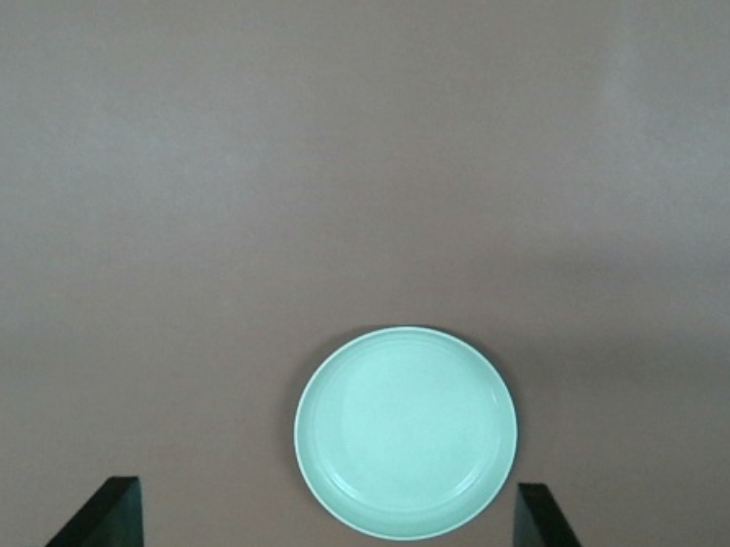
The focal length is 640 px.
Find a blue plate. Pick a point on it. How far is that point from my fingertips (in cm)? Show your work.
Where the fingertips would meet: pixel (329, 514), depth ≈ 16.4 cm
Blue plate: pixel (405, 422), depth ≈ 58.8 cm
Forward = object depth - fingertip depth = 58.8 - 16.4 = 42.4 cm
Right of the fingertips ≈ 4.4 cm
Down from the fingertips ≈ 7.5 cm
Total distance = √(forward² + right² + down²) = √(42.4² + 4.4² + 7.5²) = 43.3 cm
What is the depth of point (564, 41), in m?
0.558
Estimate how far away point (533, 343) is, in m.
0.587
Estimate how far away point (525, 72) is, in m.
0.561
